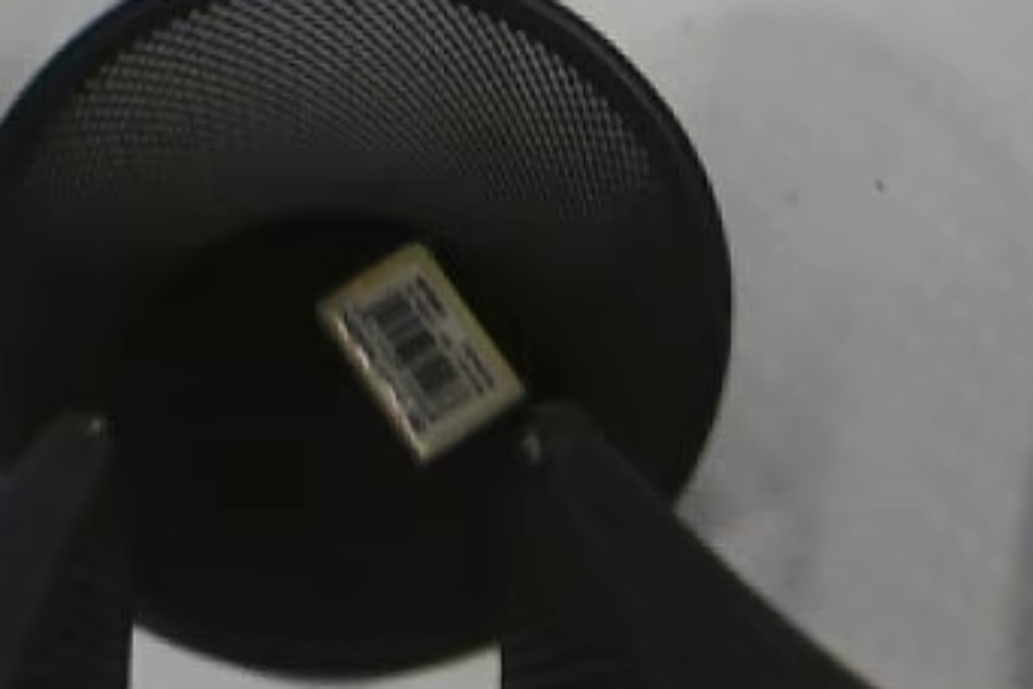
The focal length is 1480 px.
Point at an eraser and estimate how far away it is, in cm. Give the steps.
Location: (415, 346)
Edge pixels: (368, 271), (476, 434)
Size in the image = √((476 − 368)² + (434 − 271)²) = 196 px
Real size ≈ 3.2 cm
Depth = focal length × real size / size in the image = 1480 × 3.2 / 196 = 24.2 cm
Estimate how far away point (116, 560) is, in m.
0.11
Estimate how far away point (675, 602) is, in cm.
8.6
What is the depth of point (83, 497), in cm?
9.9
